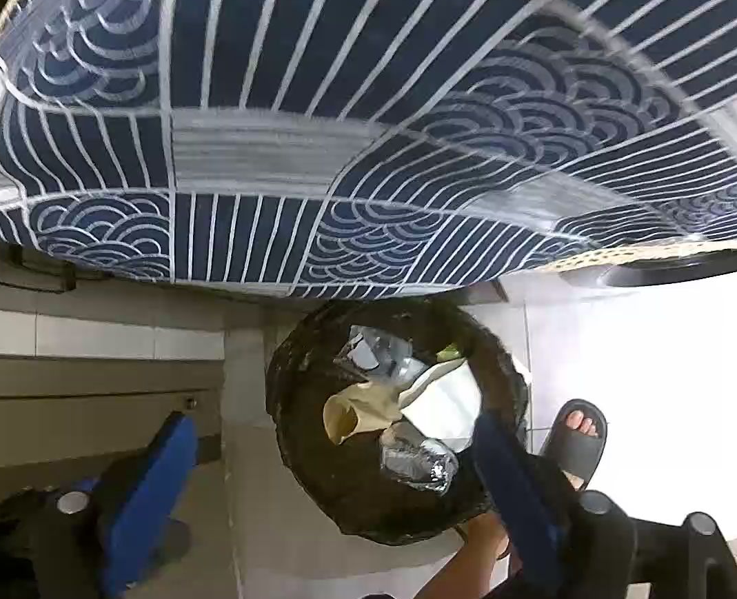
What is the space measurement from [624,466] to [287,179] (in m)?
0.890

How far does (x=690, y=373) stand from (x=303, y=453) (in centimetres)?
78.2

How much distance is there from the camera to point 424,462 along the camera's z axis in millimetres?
421

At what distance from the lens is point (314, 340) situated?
42.8 cm

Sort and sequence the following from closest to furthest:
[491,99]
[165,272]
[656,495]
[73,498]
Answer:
[73,498] < [491,99] < [165,272] < [656,495]

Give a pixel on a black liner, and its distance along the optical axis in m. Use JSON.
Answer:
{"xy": [285, 404], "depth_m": 0.424}

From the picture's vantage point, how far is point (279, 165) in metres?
0.162

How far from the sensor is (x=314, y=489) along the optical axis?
397mm

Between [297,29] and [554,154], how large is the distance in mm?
109

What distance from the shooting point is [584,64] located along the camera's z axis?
0.293 feet

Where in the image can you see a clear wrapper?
(378, 349)

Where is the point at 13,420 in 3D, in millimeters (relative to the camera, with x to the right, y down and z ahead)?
(-620, 212, 528)

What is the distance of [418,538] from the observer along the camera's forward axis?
35.5 cm

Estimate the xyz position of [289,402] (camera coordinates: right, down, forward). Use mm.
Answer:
(-82, 107, 427)

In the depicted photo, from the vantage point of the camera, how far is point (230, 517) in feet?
3.443

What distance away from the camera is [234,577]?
102.0 centimetres

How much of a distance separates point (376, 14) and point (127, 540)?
4.84 inches

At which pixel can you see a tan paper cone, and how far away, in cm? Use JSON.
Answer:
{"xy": [347, 418], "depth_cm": 45.6}

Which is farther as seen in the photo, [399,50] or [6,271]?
[6,271]

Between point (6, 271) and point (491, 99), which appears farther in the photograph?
point (6, 271)
